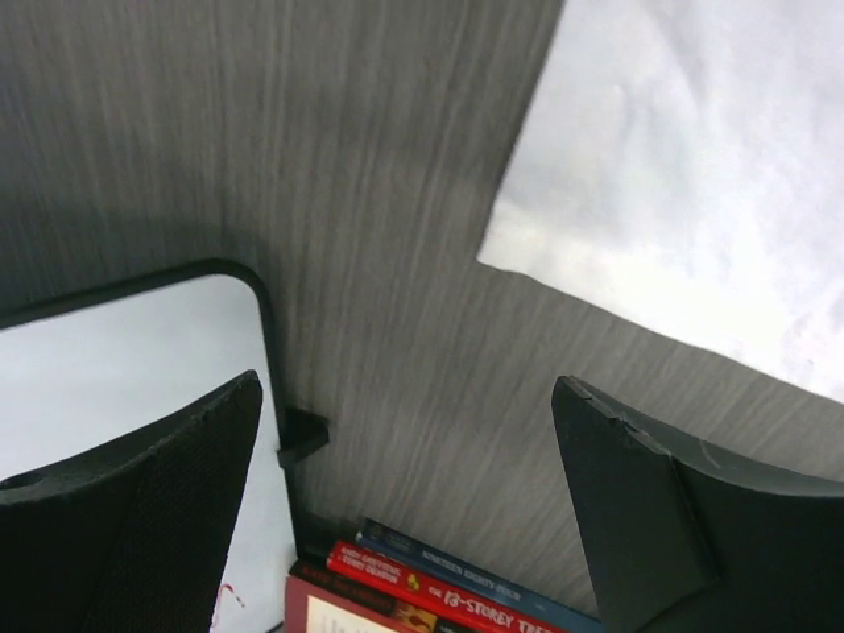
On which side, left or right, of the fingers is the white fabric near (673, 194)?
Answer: Right
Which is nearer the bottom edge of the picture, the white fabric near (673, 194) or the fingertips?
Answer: The fingertips
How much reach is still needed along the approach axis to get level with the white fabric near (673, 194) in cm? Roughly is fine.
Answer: Approximately 6 centimetres
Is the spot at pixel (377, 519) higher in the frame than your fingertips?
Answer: No
